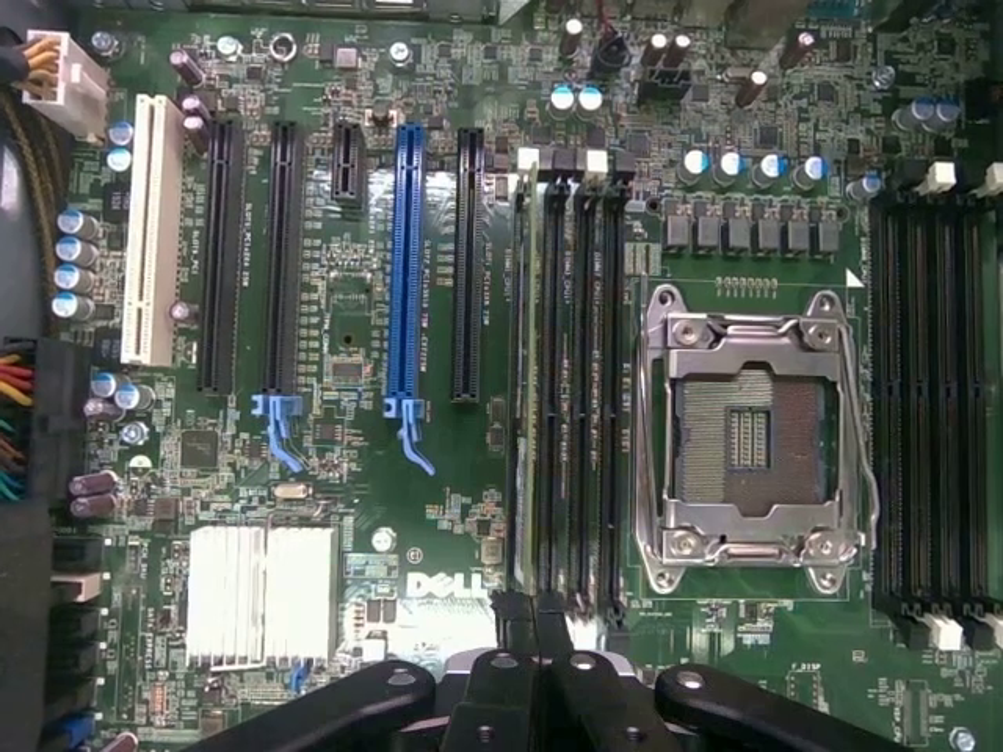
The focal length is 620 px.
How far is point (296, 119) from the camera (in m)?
0.212
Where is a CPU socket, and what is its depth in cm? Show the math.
Pixel: (749, 423)
Edge pixels: (751, 565), (754, 316)
Size in pixels = sqrt((754 - 751)^2 + (565 - 316)^2) = 249 px
True size: about 8.4 cm
Depth = focal length * true size / size in pixels = 620 * 8.4 / 249 = 20.9 cm
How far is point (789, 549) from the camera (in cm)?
20.5
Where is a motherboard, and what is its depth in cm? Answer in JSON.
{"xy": [597, 304], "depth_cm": 21.0}
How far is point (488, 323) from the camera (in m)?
0.210
